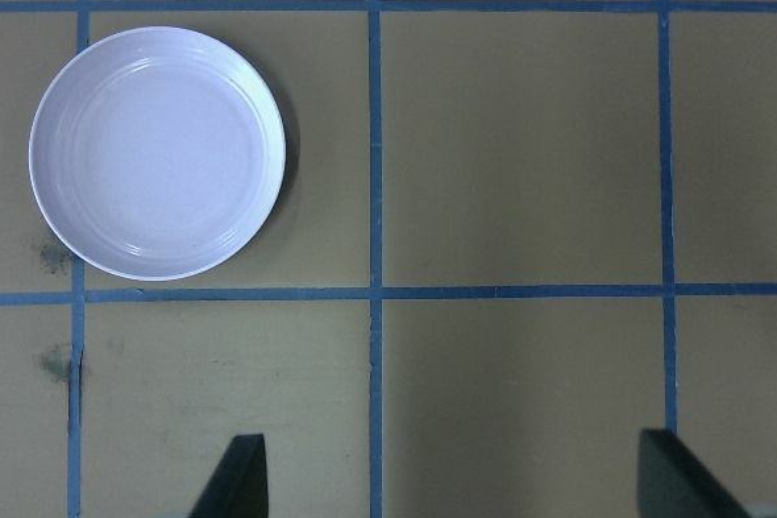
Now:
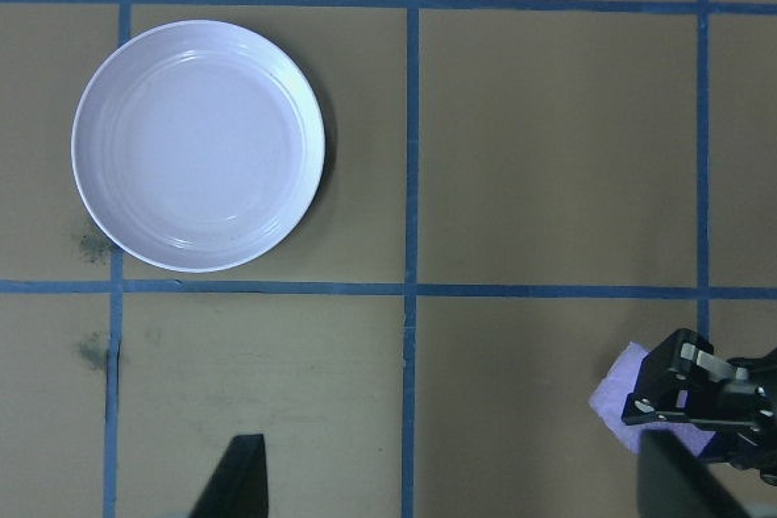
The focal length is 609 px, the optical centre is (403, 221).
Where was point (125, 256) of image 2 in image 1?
[86, 266]
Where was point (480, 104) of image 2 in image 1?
[442, 106]
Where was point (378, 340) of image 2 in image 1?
[344, 345]
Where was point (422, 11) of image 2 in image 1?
[382, 13]
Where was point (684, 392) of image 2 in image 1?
moved
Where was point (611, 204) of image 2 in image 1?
[575, 204]
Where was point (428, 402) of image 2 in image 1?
[396, 407]
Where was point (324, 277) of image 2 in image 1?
[288, 283]
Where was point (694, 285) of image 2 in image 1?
[660, 282]
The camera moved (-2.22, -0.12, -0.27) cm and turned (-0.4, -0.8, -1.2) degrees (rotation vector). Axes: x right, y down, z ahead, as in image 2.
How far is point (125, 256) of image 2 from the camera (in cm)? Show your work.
In image 1: (86, 266)
Lens distortion: small
Without the rotation = (86, 266) rotated by (0.4, 0.8, 1.2) degrees = (96, 255)
Parallax in x = 96 - 125 = -29 px
Pixels from centre = 96 - 403 = -307 px
Depth = (focal length × move right - pixels from centre × move ahead) / parallax = (609 × (-2.22) - (-307) × (-0.27)) / (-29) = (-1351.98 - 82.89) / (-29) = -1434.87 / (-29) = 49.5 cm
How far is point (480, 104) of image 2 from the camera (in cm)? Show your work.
In image 1: (442, 106)
Lens distortion: small
Without the rotation = (442, 106) rotated by (0.4, 0.8, 1.2) degrees = (453, 102)
Parallax in x = 453 - 480 = -27 px
Pixels from centre = 453 - 403 = 50 px
Depth = (focal length × move right - pixels from centre × move ahead) / parallax = (609 × (-2.22) - 50 × (-0.27)) / (-27) = (-1351.98 - (-13.5)) / (-27) = -1338.48 / (-27) = 49.6 cm
